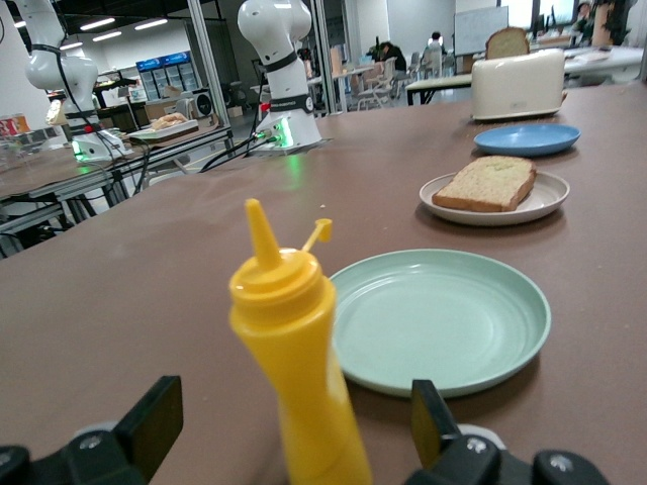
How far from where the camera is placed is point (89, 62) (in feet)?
5.110

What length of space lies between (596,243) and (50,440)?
547 mm

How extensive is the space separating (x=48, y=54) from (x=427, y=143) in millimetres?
1399

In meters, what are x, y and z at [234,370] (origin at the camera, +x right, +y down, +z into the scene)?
(-0.078, 0.107, 0.332)

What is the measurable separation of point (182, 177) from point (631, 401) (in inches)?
40.08

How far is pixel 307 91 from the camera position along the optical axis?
1.127 meters

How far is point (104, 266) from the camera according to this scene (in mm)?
579

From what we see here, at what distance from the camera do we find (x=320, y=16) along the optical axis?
1.641 m

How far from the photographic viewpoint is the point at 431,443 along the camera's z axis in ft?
0.394

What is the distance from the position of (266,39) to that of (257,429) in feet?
3.246

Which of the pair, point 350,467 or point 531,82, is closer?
point 350,467

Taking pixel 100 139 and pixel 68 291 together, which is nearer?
pixel 68 291

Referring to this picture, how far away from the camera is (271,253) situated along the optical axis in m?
0.154

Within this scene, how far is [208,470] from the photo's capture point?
249 mm

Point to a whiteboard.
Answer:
(480, 26)

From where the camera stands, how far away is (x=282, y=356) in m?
0.155

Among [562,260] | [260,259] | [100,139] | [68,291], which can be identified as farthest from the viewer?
[100,139]

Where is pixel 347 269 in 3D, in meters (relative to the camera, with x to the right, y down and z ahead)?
(0.022, 0.026, 0.406)
